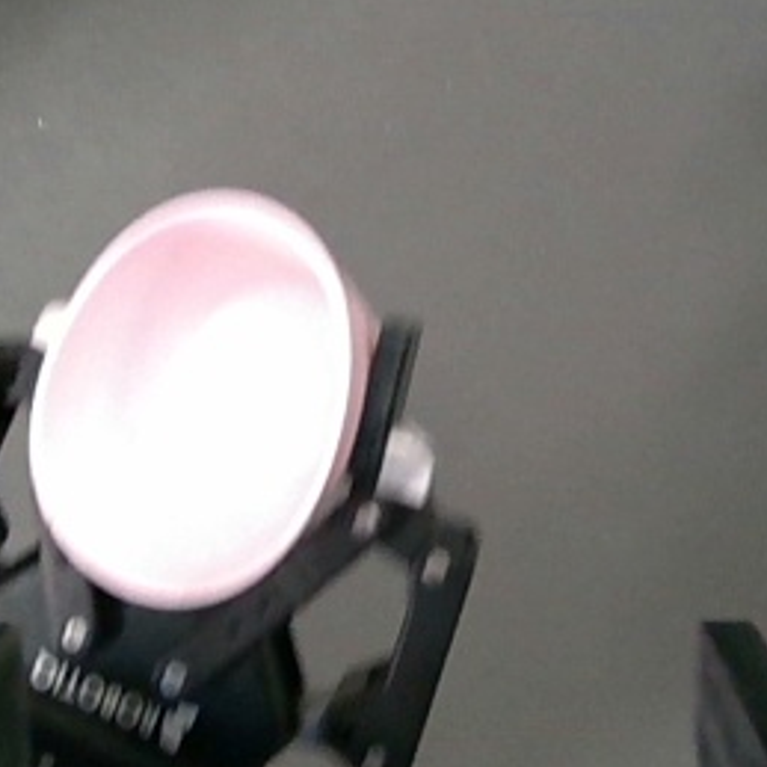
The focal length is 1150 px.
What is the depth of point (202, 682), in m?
0.250
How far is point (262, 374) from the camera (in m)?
0.240
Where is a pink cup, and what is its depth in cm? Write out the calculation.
Pixel: (199, 395)
Edge pixels: (57, 540), (333, 264)
Span in the image = sqrt((333 - 57)^2 + (540 - 264)^2) = 390 px
Real span: about 7.8 cm
Depth = focal length * real span / span in the image = 1150 * 7.8 / 390 = 23.0 cm
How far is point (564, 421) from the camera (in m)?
0.678
